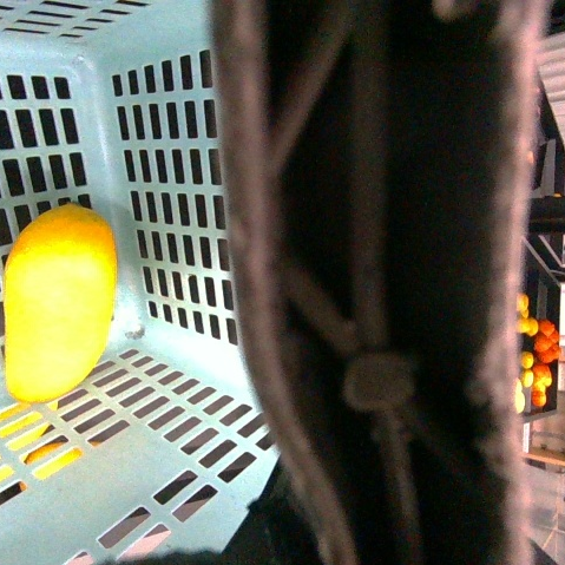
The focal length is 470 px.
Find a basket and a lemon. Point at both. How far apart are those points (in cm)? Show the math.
Basket: at (61, 100), depth ~ 28.2 cm
Lemon: at (59, 282), depth ~ 24.9 cm
Offset in the image plane ~ 11.2 cm
Depth offset = 28.2 - 24.9 = 3.3 cm
Distance = sqrt(offset in the image plane**2 + depth offset**2) = sqrt(11.2**2 + 3.3**2) = 11.7 cm
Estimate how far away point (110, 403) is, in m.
0.288
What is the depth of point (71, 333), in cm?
26.7
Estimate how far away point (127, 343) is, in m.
0.342
